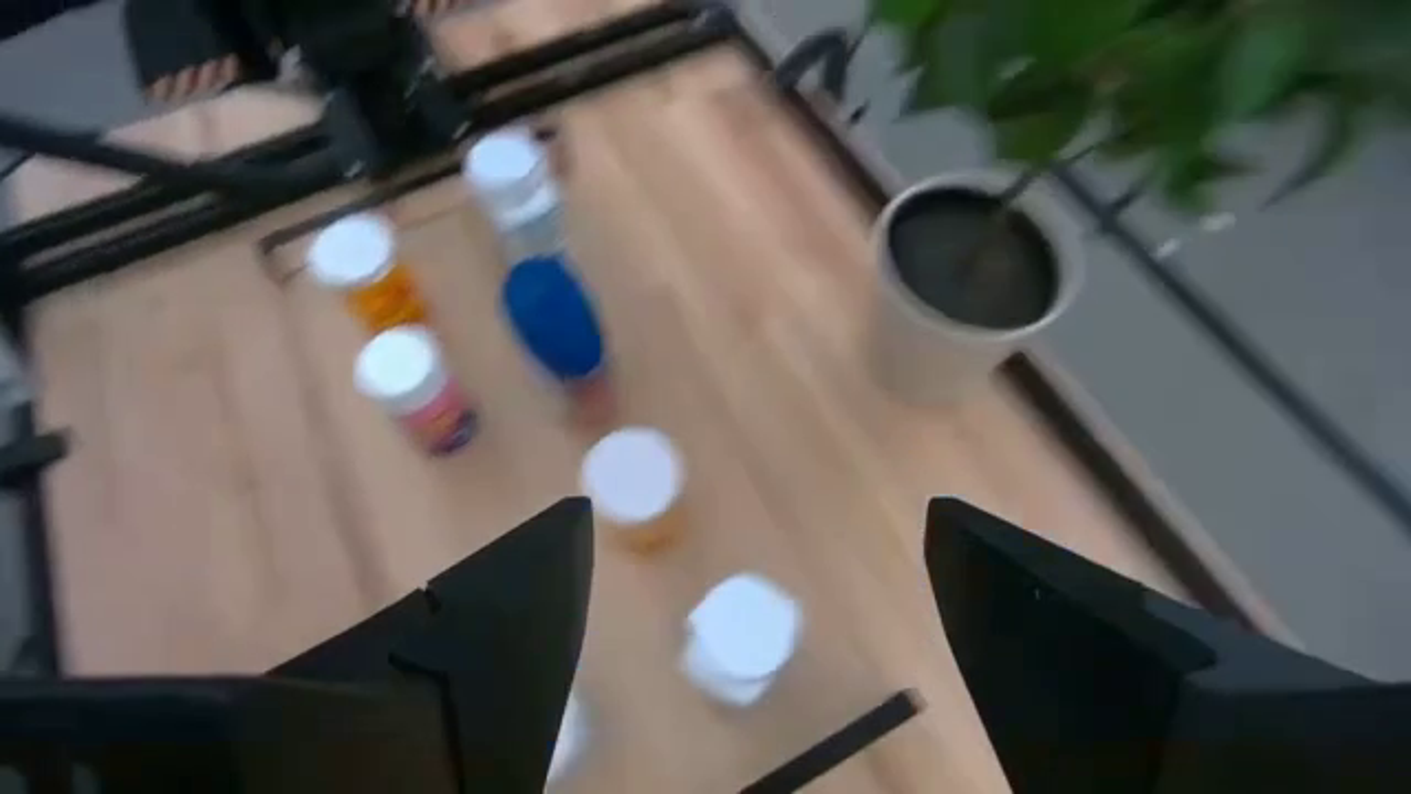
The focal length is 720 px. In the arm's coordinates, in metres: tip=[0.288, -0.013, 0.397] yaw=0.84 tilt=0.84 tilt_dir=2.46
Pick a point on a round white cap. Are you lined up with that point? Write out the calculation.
Round white cap: at (746, 618)
Spot straight below the gripper: (747, 677)
Gap right in the picture ≈ 0.000 m
Gap up in the picture ≈ 0.021 m
Picture right, in the arm's axes = (cos(yaw), sin(yaw)) = (cos(0.84), sin(0.84)) = (0.667, 0.745)
Picture up, in the arm's axes = (-sin(yaw), cos(yaw)) = (-0.745, 0.667)
Move = gap right × picture right + gap up × picture up = 0.000 × (0.667, 0.745) + 0.021 × (-0.745, 0.667) = (-0.016, 0.014) m
Target = tip + move = (0.288, -0.013) + (-0.016, 0.014) = (0.272, 0.001) m
Distance to move = √((-0.016)² + 0.014²) = 0.021 m
Lined up (within 0.02 m)? 0.021 ≥ 0.02, so no
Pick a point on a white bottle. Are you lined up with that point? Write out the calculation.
White bottle: at (508, 173)
Spot straight below the gripper: (747, 677)
Gap right in the picture ≈ -0.124 m
Gap up in the picture ≈ 0.255 m
Picture right, in the arm's axes = (cos(yaw), sin(yaw)) = (cos(0.84), sin(0.84)) = (0.667, 0.745)
Picture up, in the arm's axes = (-sin(yaw), cos(yaw)) = (-0.745, 0.667)
Move = gap right × picture right + gap up × picture up = -0.124 × (0.667, 0.745) + 0.255 × (-0.745, 0.667) = (-0.273, 0.078) m
Target = tip + move = (0.288, -0.013) + (-0.273, 0.078) = (0.015, 0.065) m
Distance to move = √((-0.273)² + 0.078²) = 0.284 m
Lined up (within 0.02 m)? 0.284 ≥ 0.02, so no
